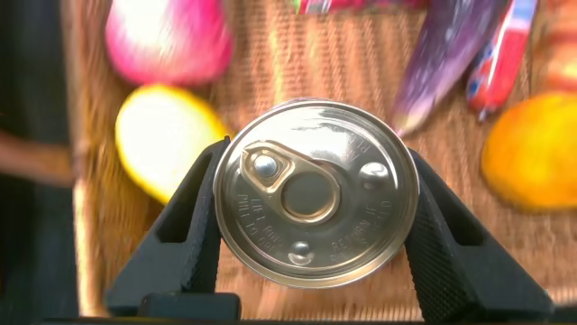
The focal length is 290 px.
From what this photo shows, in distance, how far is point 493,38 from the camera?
0.19 metres

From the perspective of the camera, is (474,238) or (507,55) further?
(507,55)

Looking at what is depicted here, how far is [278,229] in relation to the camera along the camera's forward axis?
3.89 inches

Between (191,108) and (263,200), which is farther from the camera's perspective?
(191,108)

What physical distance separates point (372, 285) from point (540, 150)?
12.8 cm

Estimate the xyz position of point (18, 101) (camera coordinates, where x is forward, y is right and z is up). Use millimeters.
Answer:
(223, -207, 49)

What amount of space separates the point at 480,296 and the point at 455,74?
15.8 cm

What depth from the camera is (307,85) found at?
0.22 meters

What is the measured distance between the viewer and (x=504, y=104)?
21.4 centimetres

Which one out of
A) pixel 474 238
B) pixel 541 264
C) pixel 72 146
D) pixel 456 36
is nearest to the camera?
pixel 474 238

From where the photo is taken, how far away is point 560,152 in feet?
0.51

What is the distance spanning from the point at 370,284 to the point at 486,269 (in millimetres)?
137

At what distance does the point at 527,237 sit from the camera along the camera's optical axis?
8.35 inches

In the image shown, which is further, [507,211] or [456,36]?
[507,211]

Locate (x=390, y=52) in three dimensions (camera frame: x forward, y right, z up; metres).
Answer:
(0.220, 0.079, 0.085)

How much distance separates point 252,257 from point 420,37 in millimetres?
178

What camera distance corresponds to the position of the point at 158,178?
0.16 metres

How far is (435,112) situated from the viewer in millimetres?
218

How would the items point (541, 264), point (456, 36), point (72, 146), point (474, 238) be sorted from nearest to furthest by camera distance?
1. point (474, 238)
2. point (72, 146)
3. point (456, 36)
4. point (541, 264)

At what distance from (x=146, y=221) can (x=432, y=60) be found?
0.714 feet

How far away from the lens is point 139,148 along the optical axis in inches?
6.24

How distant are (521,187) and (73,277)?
309mm

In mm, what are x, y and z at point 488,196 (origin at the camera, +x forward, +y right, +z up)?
(214, 149, -23)
